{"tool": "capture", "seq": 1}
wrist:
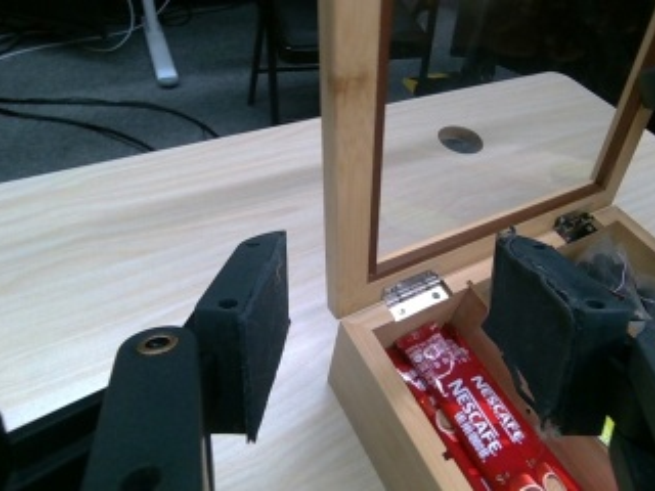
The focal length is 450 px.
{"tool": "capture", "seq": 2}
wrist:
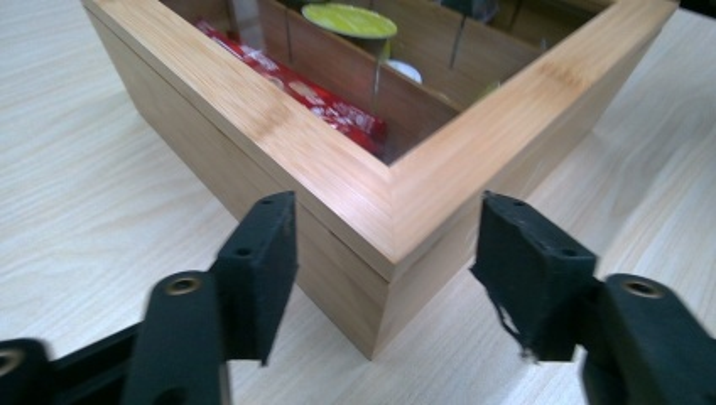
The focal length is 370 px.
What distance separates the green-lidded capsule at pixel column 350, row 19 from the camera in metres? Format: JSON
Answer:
{"value_m": 0.201}
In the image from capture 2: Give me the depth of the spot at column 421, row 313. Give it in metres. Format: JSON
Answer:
{"value_m": 0.174}
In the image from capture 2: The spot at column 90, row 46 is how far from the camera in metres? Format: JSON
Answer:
{"value_m": 0.307}
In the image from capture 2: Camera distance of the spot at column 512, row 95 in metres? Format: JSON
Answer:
{"value_m": 0.138}
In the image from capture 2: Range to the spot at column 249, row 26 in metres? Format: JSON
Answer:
{"value_m": 0.234}
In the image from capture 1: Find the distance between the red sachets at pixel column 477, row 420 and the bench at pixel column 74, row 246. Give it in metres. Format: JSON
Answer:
{"value_m": 0.300}
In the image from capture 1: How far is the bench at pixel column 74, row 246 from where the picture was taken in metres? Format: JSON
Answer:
{"value_m": 0.337}
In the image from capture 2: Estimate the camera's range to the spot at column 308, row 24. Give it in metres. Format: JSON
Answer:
{"value_m": 0.192}
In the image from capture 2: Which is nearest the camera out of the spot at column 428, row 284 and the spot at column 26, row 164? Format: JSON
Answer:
{"value": "spot at column 428, row 284"}
